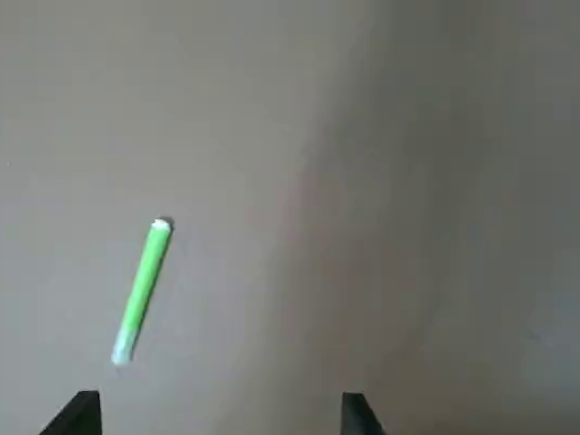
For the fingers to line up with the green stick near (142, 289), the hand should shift 8 centimetres to the left.
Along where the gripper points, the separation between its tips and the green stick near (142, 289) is 18 centimetres.
